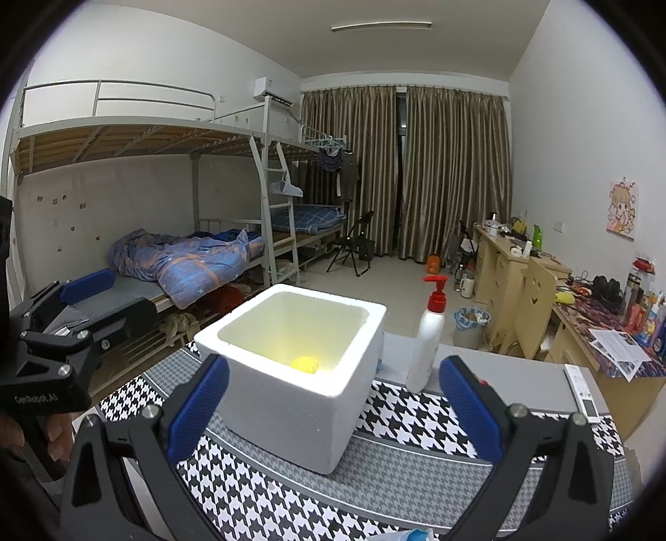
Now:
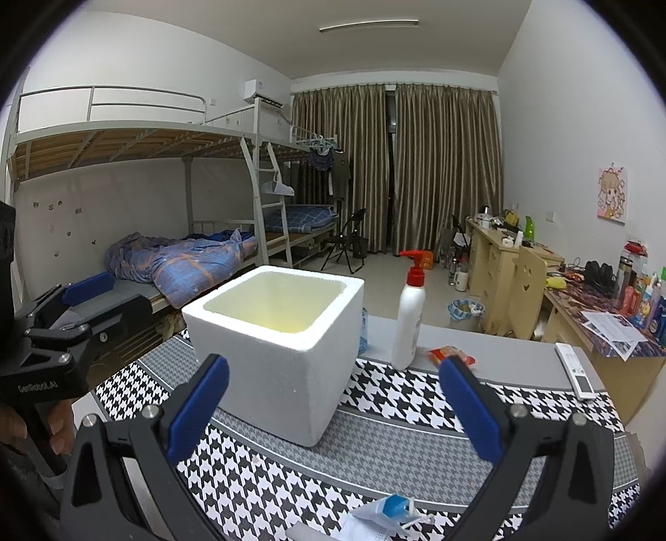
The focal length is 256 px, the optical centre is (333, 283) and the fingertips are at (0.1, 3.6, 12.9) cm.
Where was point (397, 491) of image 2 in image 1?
[411, 517]
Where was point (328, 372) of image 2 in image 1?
[349, 407]
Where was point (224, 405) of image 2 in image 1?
[237, 429]
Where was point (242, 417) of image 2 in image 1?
[256, 442]
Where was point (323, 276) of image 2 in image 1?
[343, 301]
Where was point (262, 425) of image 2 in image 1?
[277, 452]
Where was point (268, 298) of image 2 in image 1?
[285, 322]
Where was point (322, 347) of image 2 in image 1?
[351, 388]
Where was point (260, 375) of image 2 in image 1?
[283, 413]
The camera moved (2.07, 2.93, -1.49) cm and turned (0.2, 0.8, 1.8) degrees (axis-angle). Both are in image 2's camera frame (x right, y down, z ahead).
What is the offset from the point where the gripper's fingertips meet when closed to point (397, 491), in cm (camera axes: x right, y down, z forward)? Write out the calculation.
In image 1: (411, 517)
Lens distortion: too large to triangulate
Estimated depth ≈ 17.4 cm
Right of the camera ≈ 5.9 cm
Down from the camera ≈ 19.4 cm
Offset = (right, down, depth) − fingertips = (5.9, 19.4, 17.4) − (0.1, 3.6, 12.9) = (5.8, 15.8, 4.5) cm
Between the fingers? no
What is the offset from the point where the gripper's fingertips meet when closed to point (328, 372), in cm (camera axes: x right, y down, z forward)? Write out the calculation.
In image 1: (349, 407)
Lens distortion: too large to triangulate
Estimated depth ≈ 22.9 cm
Right of the camera ≈ -0.5 cm
Down from the camera ≈ 8.3 cm
Offset = (right, down, depth) − fingertips = (-0.5, 8.3, 22.9) − (0.1, 3.6, 12.9) = (-0.6, 4.7, 10.0) cm
Between the fingers? no
